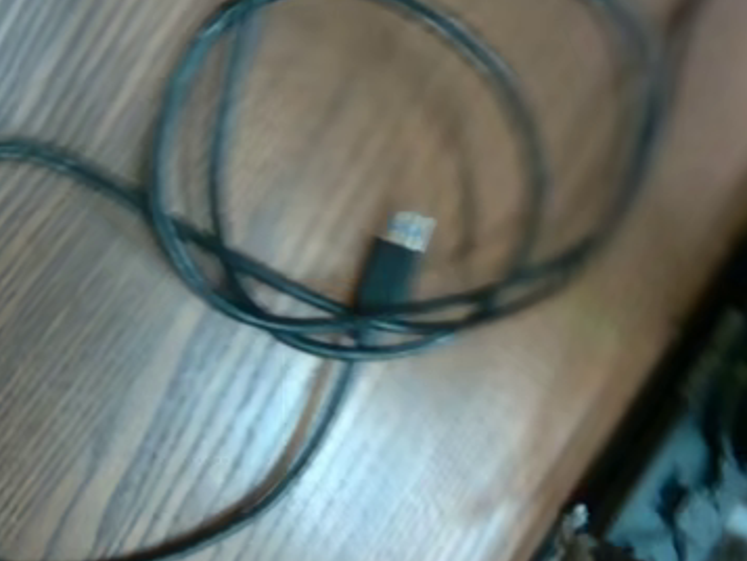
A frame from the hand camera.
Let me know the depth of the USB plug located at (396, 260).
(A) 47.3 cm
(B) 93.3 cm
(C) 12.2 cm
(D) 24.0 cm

D

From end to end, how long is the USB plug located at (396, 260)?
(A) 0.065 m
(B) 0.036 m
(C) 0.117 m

B

